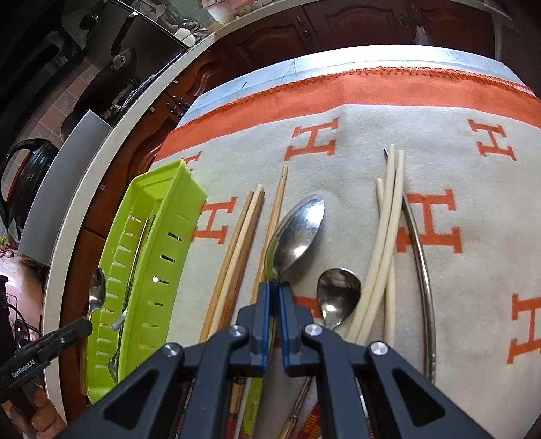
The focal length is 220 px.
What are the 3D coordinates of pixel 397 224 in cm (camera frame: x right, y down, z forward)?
(7.2, 0.2, 10.7)

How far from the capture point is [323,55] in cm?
26.7

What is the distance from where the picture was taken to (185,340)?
14.5cm

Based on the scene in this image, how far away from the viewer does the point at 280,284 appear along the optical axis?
4.53 inches

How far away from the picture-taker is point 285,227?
13.5 cm

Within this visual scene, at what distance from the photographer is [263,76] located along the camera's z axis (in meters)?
0.312

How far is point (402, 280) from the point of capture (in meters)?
0.100

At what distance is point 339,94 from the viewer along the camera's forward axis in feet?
0.625

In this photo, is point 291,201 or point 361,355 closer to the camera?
point 361,355

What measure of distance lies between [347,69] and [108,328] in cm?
45.2

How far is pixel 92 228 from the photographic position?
12.71 inches

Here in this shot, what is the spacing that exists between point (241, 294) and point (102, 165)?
404 millimetres

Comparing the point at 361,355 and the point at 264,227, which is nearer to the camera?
the point at 361,355

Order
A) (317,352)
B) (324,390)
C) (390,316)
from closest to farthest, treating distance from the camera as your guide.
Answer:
(324,390) < (317,352) < (390,316)

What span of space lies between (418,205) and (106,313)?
32.6 centimetres

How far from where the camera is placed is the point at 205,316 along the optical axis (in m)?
0.147

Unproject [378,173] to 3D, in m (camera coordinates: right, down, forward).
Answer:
(0.076, -0.033, 0.136)

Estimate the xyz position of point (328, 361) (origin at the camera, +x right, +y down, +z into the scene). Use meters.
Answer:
(0.020, 0.047, 0.058)

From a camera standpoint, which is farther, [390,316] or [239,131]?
[239,131]

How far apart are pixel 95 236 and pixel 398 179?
0.491 metres

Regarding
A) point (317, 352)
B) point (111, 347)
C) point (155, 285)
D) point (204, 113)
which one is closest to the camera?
point (317, 352)

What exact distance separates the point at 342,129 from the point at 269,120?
90mm

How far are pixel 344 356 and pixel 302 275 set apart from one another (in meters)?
0.071
